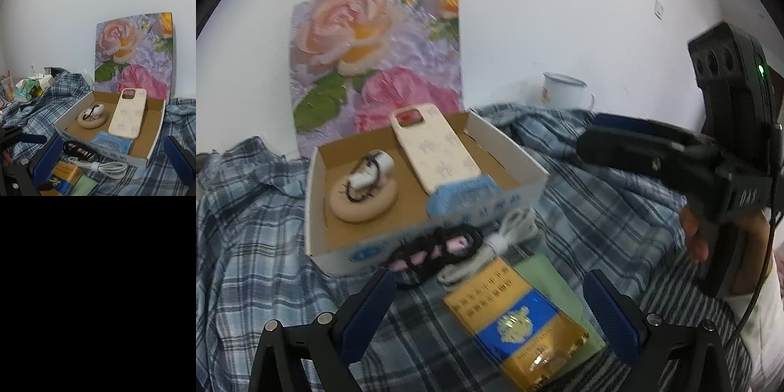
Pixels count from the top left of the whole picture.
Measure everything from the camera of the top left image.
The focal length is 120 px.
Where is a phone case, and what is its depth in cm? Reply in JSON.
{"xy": [128, 115], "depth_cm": 28.7}
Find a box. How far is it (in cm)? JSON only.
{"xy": [142, 148], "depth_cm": 23.0}
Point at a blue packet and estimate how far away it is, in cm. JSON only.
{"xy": [110, 141], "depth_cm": 21.8}
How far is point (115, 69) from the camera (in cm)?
41.6
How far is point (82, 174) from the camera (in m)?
0.179
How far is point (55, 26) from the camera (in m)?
0.564
